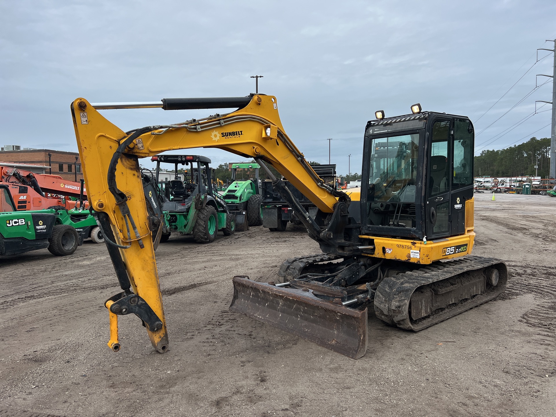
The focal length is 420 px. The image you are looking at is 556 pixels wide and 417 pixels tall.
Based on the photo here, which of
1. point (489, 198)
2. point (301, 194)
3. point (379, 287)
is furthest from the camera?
point (489, 198)

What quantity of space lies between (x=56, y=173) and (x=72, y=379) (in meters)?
52.3

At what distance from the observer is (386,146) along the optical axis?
5797mm

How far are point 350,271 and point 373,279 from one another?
20.2 inches

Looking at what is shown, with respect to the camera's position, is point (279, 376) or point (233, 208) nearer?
point (279, 376)

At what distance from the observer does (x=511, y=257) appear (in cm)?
988

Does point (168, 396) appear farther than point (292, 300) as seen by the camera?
No

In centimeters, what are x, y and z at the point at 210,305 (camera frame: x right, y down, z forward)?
(-102, 145, 634)

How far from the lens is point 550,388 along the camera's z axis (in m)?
3.72

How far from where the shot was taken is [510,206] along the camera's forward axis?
996 inches

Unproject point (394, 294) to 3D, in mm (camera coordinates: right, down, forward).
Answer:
(1361, 1006, 4941)

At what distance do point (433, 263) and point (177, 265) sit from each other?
18.6ft

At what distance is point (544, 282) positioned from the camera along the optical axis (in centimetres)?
745

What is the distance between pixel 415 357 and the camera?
441 centimetres

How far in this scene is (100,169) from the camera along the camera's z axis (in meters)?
3.94

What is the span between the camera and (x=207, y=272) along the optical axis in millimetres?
8742

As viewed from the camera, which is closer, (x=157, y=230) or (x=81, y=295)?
(x=157, y=230)

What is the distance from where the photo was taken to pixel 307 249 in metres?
11.4

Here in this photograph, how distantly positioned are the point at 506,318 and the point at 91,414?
502 cm

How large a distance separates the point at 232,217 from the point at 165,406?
448 inches

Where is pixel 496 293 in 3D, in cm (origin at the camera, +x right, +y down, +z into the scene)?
(336, 130, 650)

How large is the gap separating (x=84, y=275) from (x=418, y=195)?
22.5 feet

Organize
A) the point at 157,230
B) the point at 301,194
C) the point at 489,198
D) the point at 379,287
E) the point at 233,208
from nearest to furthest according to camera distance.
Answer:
the point at 157,230 < the point at 379,287 < the point at 301,194 < the point at 233,208 < the point at 489,198
